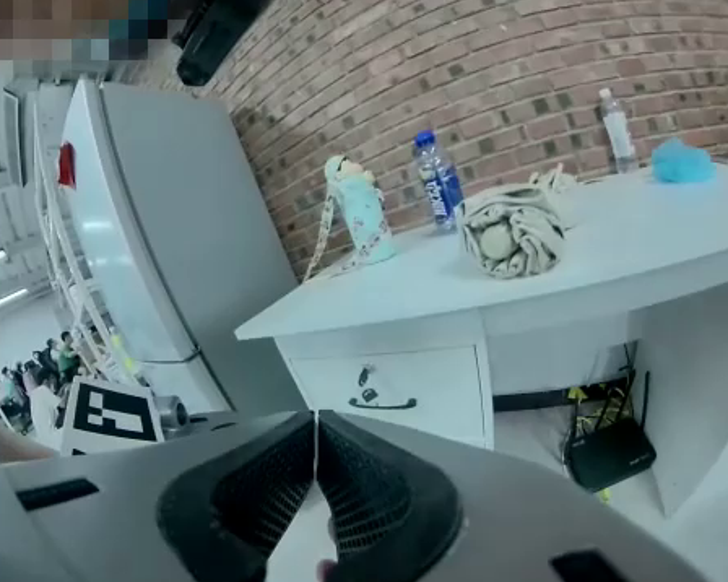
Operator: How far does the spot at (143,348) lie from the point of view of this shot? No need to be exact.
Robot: 22 inches
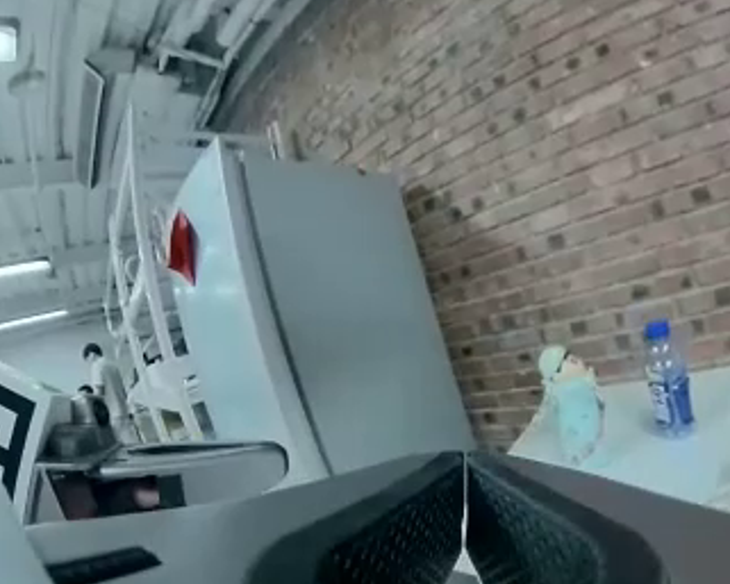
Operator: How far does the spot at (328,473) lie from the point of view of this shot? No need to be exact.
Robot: 26 inches
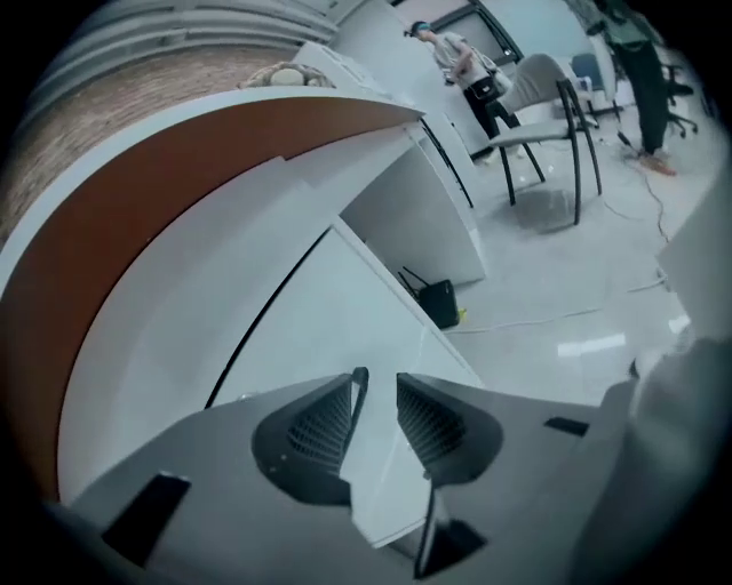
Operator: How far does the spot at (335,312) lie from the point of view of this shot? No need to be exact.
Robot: 5 inches
